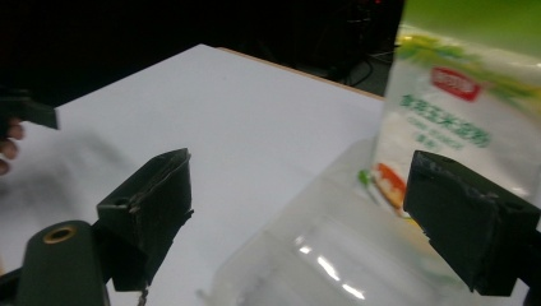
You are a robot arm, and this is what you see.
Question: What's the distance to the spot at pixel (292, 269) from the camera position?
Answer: Estimated at 21.6 centimeters.

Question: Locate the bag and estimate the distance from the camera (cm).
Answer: (459, 109), 19.4 centimeters

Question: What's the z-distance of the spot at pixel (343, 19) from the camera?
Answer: I'd estimate 152.4 centimeters.

